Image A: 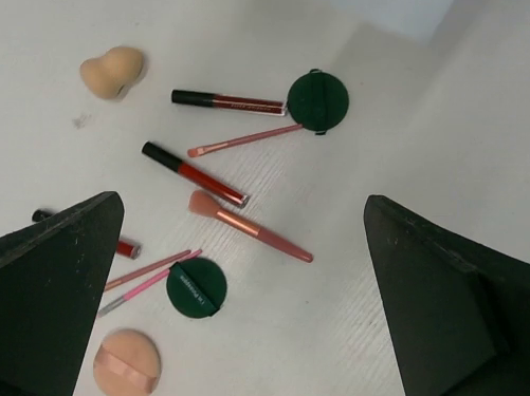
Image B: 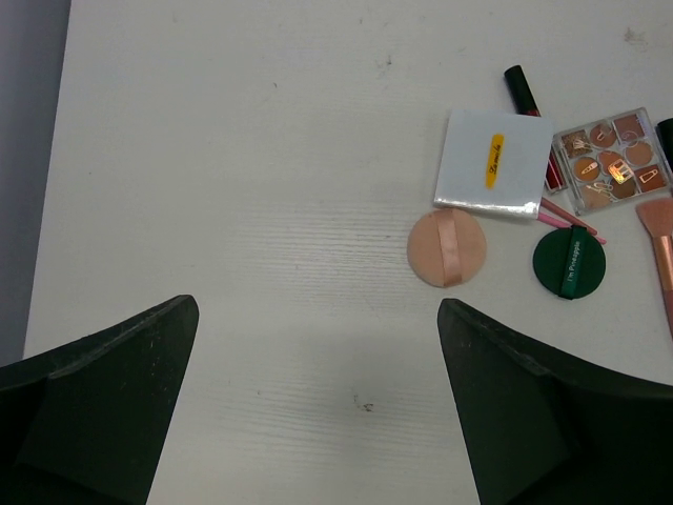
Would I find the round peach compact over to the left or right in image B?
right

